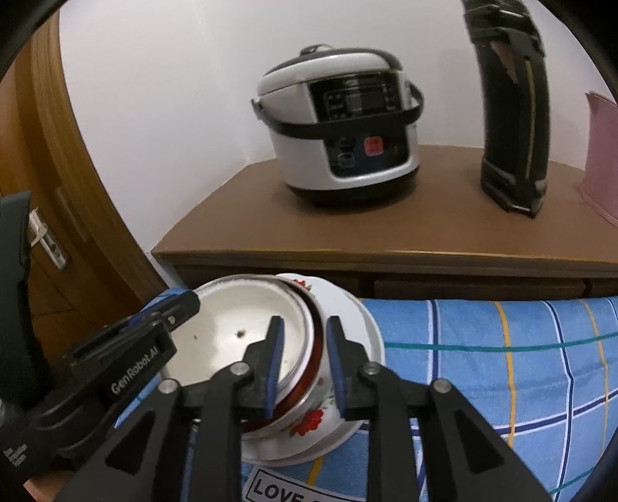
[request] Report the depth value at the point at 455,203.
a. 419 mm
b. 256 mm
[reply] b
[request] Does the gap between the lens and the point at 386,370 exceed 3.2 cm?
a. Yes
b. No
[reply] a
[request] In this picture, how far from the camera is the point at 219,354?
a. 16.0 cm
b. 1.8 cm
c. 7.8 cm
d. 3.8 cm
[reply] a
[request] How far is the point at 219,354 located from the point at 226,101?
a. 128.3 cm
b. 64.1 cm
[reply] b
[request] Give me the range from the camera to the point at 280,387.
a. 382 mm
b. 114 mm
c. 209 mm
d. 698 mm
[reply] b
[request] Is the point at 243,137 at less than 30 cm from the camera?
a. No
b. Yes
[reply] a
